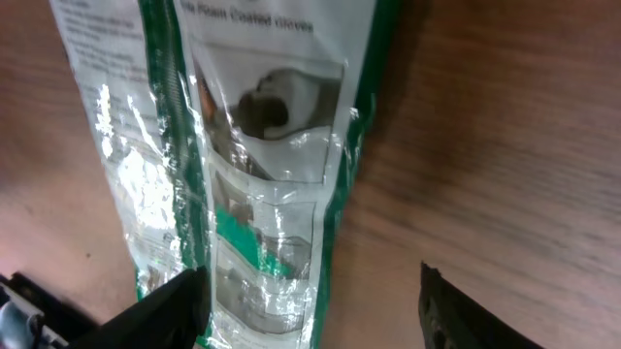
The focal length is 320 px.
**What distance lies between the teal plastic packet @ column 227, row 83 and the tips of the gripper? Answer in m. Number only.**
0.067

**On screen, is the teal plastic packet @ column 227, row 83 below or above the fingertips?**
above

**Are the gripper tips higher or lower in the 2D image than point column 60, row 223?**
lower

